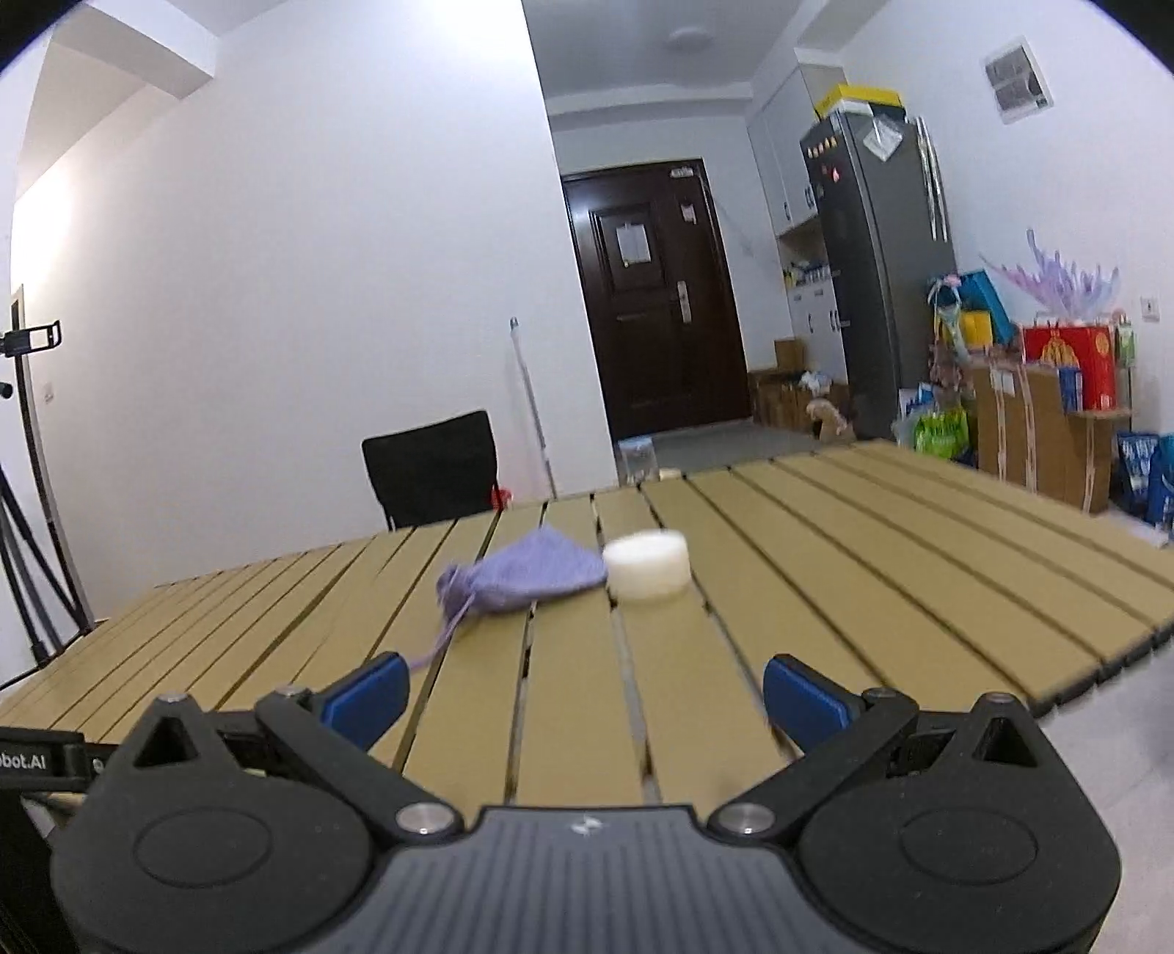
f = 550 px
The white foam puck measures 6 cm across.
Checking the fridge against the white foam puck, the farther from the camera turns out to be the fridge.
